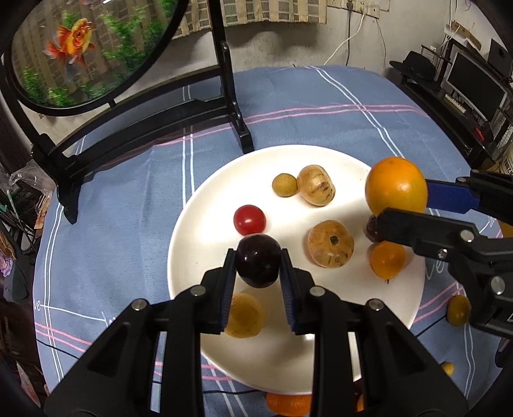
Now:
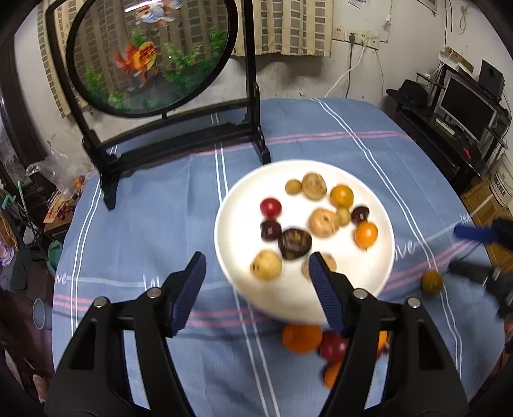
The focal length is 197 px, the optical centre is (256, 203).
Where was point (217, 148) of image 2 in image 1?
[186, 134]
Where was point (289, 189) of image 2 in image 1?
[278, 188]
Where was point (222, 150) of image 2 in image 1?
[192, 135]
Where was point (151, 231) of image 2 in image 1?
[107, 253]
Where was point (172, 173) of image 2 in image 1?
[131, 172]
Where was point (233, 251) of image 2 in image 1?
hidden
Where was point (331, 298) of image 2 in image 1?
on the gripper
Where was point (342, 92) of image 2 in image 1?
[342, 62]
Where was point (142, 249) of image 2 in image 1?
[100, 276]
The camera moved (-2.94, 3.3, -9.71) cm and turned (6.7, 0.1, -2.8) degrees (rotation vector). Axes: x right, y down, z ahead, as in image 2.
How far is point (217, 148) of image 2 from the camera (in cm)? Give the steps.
Same point in image 1: (186, 134)
Lens distortion: too large to triangulate
Estimated depth ≈ 41.5 cm
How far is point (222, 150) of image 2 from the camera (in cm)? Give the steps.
Same point in image 1: (192, 135)
Lens distortion: too large to triangulate
Estimated depth ≈ 41.2 cm
